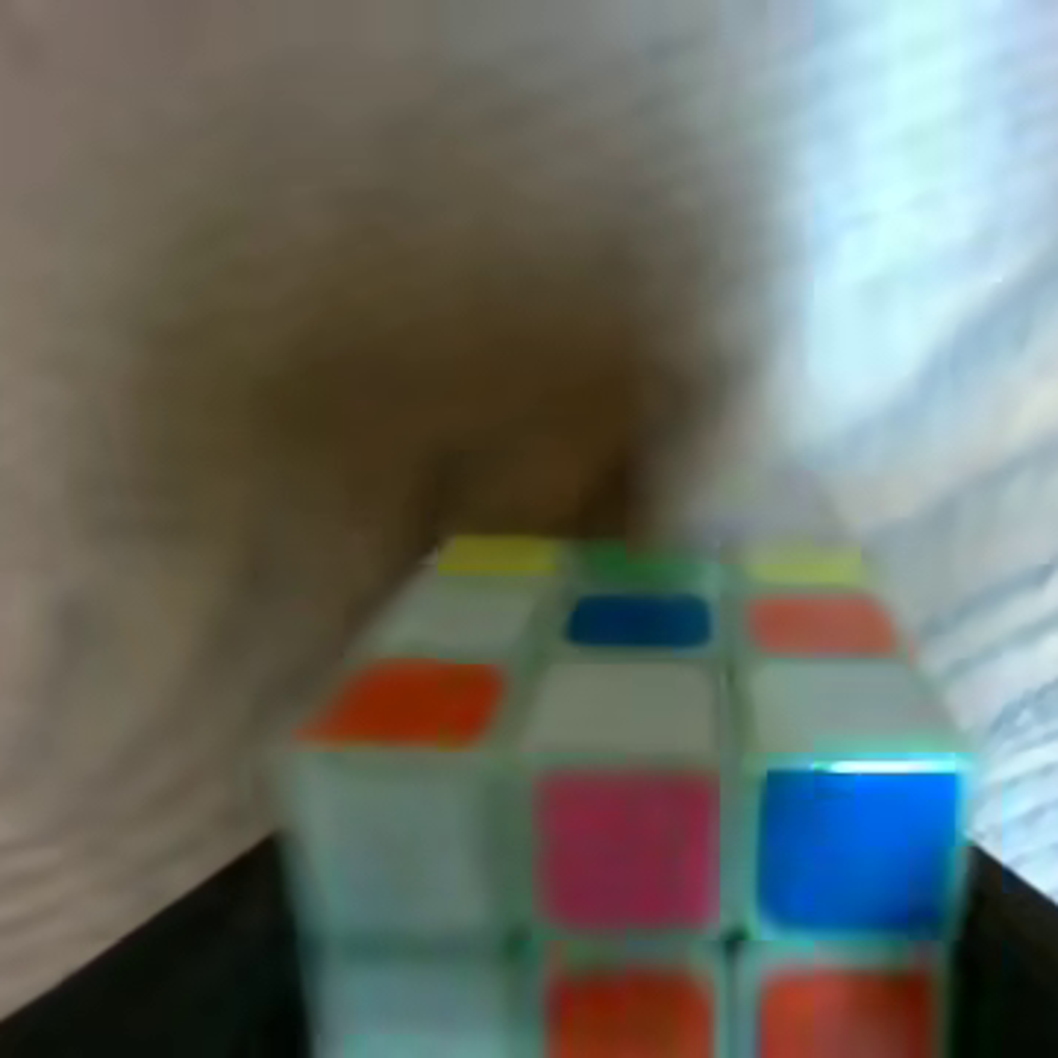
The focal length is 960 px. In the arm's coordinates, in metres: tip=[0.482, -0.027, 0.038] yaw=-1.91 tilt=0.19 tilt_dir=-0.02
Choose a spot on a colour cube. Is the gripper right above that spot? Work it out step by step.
Colour cube: pixel (642, 824)
Going straight down, the gripper lands at: (620, 870)
Gap right in the picture ≈ 0.002 m
Gap up in the picture ≈ 0.010 m
Picture right, in the arm's axes = (cos(yaw), sin(yaw)) = (cos(-1.91), sin(-1.91)) = (-0.333, -0.943)
Picture up, in the arm's axes = (-sin(yaw), cos(yaw)) = (0.943, -0.333)
Move = gap right × picture right + gap up × picture up = 0.002 × (-0.333, -0.943) + 0.010 × (0.943, -0.333) = (0.009, -0.005) m
New position = tip + move = (0.482, -0.027) + (0.009, -0.005) = (0.491, -0.032) m
Length of the move = √(0.009² + (-0.005)²) = 0.010 m
Lined up (within 0.02 m)? 0.010 < 0.02, so yes
